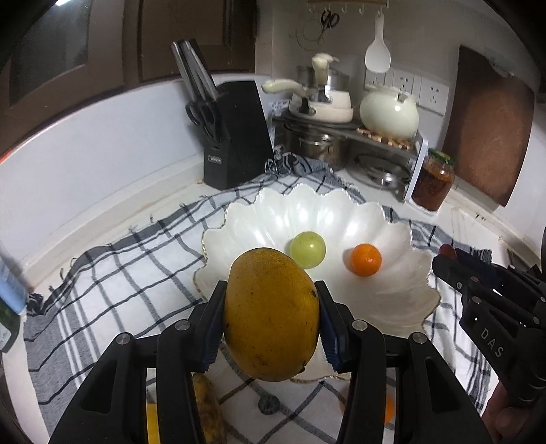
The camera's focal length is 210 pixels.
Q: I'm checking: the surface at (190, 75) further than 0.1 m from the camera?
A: Yep
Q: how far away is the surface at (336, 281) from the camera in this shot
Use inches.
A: Close to 10 in.
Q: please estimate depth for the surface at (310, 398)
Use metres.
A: Roughly 0.16 m from the viewpoint.
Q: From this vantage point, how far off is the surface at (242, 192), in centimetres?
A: 41 cm or so.
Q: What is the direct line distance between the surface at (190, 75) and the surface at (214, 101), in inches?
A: They're about 3 in apart.
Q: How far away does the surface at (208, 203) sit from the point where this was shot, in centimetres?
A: I'd say 38 cm.
